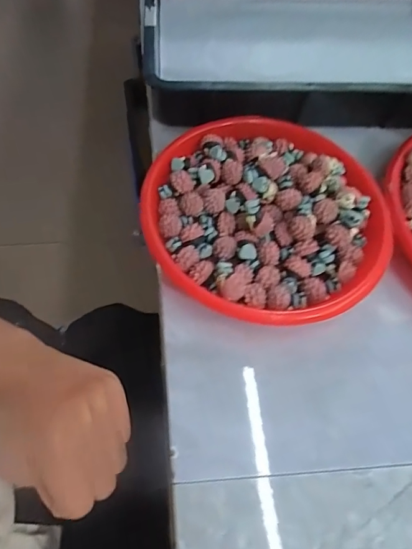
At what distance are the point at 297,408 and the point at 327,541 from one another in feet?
0.23

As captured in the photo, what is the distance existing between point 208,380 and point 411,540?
0.466ft

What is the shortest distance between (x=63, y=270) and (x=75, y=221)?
0.536 ft

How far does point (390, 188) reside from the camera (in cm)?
34.7

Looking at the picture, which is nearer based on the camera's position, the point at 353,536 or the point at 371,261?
the point at 353,536

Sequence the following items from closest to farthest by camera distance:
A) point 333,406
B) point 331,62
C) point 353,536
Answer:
point 353,536 < point 333,406 < point 331,62

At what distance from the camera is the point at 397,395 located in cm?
30.2

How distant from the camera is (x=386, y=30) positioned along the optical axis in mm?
484

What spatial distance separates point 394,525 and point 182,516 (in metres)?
0.12

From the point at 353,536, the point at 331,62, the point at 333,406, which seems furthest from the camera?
the point at 331,62

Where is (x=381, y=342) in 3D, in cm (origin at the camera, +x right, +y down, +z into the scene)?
(12.6, 4.6, 31.6)

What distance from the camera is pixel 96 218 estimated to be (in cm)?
119.6

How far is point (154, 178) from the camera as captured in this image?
0.33m

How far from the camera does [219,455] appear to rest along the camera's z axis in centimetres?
27.7

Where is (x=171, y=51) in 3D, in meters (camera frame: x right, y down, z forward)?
(-0.041, -0.264, 0.443)

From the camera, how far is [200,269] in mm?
309

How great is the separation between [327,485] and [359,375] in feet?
0.24

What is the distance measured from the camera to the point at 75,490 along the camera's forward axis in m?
0.23

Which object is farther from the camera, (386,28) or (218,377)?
(386,28)

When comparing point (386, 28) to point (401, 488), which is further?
point (386, 28)

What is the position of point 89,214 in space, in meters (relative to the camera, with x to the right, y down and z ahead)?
(-0.365, -0.191, 1.214)

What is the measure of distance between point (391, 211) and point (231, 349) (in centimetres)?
17.1

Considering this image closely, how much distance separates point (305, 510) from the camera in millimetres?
268
